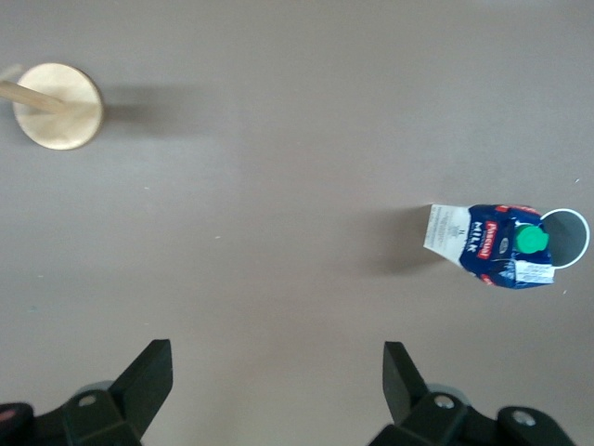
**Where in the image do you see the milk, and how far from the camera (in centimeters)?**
column 487, row 243, 42.4 cm

